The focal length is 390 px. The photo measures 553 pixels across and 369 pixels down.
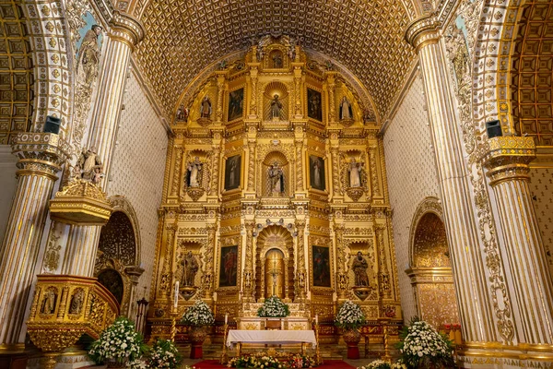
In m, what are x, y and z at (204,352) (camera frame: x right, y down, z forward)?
(-2.78, 6.46, 15.01)

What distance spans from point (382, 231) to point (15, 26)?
15.6 metres

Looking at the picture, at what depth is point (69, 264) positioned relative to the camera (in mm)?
9578

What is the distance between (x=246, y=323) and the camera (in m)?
15.0

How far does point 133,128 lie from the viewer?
15070 millimetres

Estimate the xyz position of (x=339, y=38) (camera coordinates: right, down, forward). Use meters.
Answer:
(3.28, -7.60, 20.33)

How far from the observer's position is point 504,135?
9.58 metres

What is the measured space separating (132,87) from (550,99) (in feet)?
44.6

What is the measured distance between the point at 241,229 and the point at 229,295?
2.94 m

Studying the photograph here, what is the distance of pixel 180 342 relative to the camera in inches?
629

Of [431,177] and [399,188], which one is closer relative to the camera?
[431,177]

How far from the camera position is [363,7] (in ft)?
58.6

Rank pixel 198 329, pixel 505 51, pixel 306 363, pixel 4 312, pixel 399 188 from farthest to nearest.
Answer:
pixel 399 188
pixel 198 329
pixel 306 363
pixel 505 51
pixel 4 312

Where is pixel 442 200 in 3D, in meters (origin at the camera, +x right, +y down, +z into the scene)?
(4.72, 0.46, 11.10)

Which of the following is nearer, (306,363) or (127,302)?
(306,363)

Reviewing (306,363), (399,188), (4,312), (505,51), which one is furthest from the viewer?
(399,188)

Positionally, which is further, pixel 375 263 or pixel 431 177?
pixel 375 263

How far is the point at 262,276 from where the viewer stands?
1755 cm

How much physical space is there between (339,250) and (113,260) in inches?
384

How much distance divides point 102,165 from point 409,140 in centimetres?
1153

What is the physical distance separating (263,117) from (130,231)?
9025 mm

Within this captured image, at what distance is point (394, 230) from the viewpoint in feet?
59.7

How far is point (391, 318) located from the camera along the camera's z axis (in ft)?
53.8
